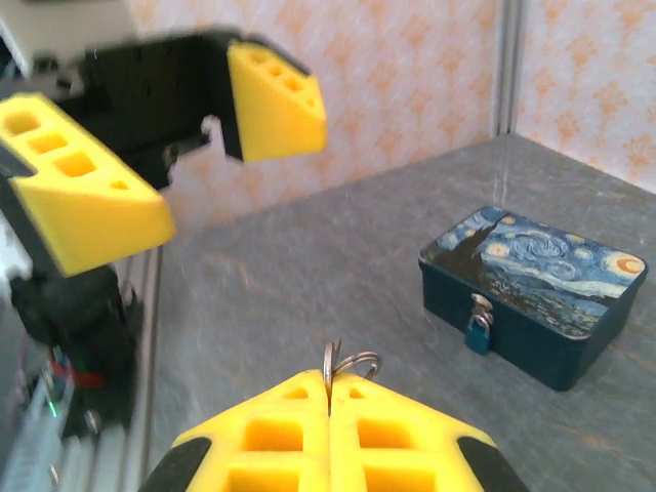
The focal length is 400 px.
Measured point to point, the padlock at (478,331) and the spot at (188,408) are 30.2 cm apart.
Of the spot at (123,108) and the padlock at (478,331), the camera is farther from the padlock at (478,331).
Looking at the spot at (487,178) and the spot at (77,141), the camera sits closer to the spot at (77,141).
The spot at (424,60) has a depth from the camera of 73.8 cm.
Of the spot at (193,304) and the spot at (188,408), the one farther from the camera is the spot at (193,304).
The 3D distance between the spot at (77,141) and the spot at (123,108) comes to 6.2 cm.
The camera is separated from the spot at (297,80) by 18.6 cm.
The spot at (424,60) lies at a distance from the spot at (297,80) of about 63.9 cm.
